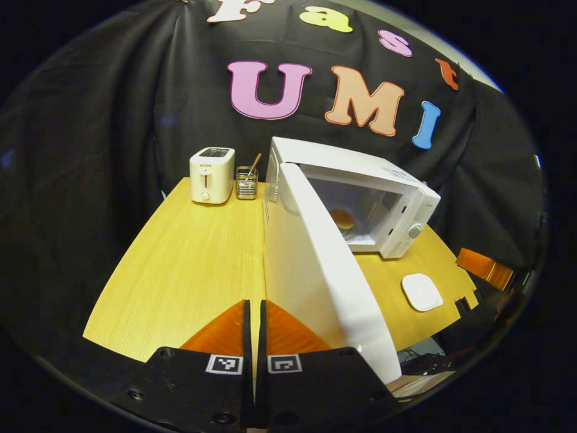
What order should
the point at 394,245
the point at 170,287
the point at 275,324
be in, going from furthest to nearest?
1. the point at 394,245
2. the point at 170,287
3. the point at 275,324

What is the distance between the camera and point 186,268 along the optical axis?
0.34 m

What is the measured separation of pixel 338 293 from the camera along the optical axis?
11.5 cm

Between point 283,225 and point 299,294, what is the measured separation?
118 mm

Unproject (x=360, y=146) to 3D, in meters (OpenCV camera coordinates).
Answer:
(0.312, -0.328, 0.737)

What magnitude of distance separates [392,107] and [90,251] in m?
1.22

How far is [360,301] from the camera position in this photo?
110mm

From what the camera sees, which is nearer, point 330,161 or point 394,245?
point 330,161

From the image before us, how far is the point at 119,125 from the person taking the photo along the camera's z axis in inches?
15.05

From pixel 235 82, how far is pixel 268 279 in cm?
75.4

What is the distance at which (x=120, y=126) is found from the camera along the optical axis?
15.22 inches

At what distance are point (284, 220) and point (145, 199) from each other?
0.71m

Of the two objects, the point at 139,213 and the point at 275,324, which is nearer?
the point at 275,324

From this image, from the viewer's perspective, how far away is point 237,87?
569mm

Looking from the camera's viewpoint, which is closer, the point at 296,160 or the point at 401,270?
the point at 296,160

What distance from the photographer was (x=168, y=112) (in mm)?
544

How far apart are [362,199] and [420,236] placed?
0.34m

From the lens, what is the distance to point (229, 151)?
610mm

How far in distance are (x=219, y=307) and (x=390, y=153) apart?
2.965ft

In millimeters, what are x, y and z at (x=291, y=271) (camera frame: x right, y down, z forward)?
(4, 68, 207)

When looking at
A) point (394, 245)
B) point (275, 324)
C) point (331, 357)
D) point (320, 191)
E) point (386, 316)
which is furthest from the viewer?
point (320, 191)

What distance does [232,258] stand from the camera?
399 millimetres

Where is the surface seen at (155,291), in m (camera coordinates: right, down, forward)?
(-0.235, 0.157, 0.270)
